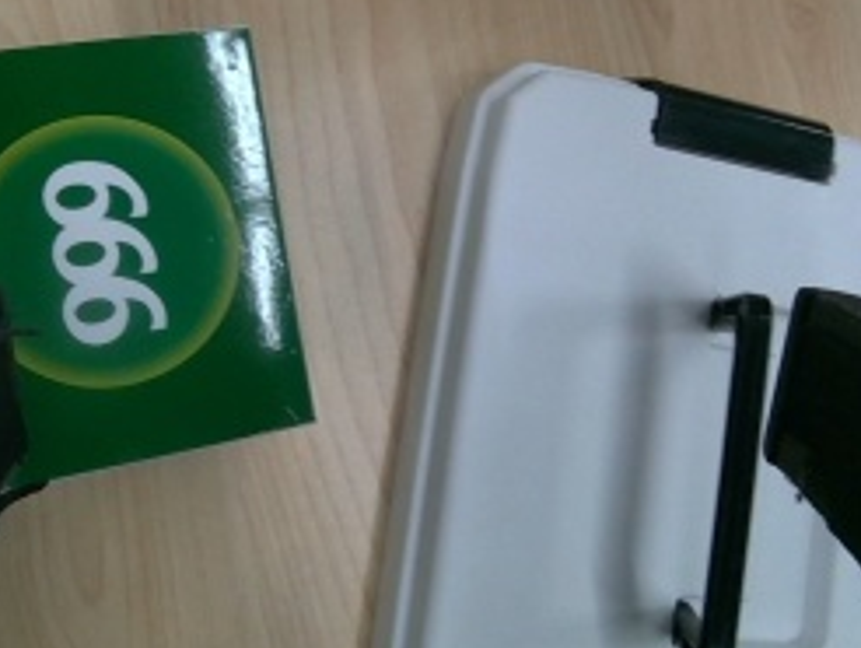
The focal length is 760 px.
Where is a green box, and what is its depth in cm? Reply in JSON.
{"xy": [78, 159], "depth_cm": 15.1}
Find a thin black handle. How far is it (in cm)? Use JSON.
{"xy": [705, 628], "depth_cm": 19.7}
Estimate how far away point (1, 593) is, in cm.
21.5
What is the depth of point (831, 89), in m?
0.29
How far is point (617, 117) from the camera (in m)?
0.23
